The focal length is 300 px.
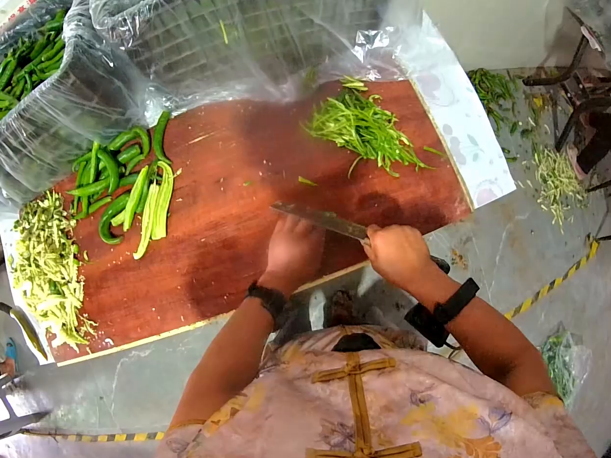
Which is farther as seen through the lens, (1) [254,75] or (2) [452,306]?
(1) [254,75]

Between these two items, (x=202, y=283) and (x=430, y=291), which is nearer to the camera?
(x=430, y=291)

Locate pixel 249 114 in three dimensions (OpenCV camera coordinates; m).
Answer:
(-0.104, -0.217, 0.534)

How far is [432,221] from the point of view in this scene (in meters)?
0.530

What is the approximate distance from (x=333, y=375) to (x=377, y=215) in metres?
0.319

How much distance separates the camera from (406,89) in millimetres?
543

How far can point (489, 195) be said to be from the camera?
1.784ft

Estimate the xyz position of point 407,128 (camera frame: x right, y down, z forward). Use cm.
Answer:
(19.6, -19.4, 53.6)

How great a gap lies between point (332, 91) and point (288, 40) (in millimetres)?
135

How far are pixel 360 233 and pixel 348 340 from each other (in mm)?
162

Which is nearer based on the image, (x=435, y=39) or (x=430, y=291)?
(x=430, y=291)

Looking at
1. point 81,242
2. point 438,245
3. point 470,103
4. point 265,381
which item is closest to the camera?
point 265,381

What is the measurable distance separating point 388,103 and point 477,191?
0.254m

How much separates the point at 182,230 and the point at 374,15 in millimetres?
523

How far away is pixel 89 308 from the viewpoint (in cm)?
47.9

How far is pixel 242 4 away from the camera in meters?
0.354

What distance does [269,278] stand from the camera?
446 millimetres

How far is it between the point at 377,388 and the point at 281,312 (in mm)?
220

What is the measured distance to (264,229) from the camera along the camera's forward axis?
518 mm

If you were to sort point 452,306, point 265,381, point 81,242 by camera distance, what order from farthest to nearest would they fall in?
point 81,242, point 452,306, point 265,381

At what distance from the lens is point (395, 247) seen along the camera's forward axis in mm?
382

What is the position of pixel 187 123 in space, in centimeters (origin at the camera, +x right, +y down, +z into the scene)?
(-23.2, -20.9, 53.5)

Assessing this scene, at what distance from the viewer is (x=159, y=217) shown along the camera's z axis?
499mm
